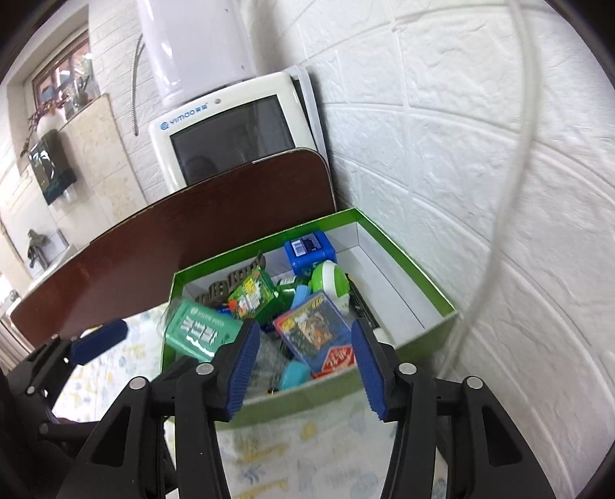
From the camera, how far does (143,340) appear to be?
293mm

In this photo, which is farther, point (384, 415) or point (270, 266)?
point (270, 266)

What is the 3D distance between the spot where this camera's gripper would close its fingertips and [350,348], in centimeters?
9.0

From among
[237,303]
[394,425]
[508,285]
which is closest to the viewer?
[508,285]

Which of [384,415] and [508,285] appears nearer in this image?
[384,415]

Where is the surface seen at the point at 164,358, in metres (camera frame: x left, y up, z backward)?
(0.140, -0.096, -0.189)

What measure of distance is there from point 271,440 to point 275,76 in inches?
16.86

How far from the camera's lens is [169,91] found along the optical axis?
9.17 inches

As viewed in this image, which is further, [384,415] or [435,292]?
[435,292]

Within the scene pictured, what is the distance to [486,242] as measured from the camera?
0.389 feet

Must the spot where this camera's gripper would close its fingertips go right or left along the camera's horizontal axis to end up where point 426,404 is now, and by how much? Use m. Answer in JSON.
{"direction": "right", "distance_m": 0.035}

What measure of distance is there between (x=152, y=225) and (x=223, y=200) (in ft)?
0.332

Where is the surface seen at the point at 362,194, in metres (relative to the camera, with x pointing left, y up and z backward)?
(-0.069, 0.083, -0.279)

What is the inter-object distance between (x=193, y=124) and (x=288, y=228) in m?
0.195

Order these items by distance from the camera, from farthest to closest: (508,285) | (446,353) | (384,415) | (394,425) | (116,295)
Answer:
(116,295), (446,353), (394,425), (508,285), (384,415)

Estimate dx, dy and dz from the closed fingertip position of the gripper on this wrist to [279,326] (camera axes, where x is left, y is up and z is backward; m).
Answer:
(0.024, -0.020, -0.069)

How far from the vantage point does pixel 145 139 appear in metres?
0.558

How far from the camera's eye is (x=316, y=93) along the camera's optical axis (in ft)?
0.864

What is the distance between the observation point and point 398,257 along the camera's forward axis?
240 millimetres

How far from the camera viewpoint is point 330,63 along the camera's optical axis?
0.644 feet

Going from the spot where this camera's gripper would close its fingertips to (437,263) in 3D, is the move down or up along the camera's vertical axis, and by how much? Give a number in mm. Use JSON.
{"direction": "up", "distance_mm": 35}

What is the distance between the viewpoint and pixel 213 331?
0.599 feet

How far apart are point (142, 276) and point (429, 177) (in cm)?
36.4

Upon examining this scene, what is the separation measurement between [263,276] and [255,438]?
172 millimetres

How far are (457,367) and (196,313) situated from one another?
10.11 inches

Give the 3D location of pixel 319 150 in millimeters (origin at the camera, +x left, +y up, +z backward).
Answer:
(-18, 156, -307)

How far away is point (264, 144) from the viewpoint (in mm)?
286
